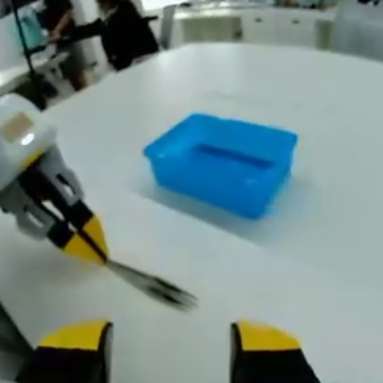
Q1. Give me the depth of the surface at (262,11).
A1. 222.1 centimeters.

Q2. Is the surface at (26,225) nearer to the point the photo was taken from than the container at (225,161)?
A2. Yes.

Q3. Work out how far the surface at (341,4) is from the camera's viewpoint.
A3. 112.2 centimeters.

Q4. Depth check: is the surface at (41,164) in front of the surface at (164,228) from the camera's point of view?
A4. Yes.

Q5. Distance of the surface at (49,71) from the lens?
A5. 194.9 centimeters.

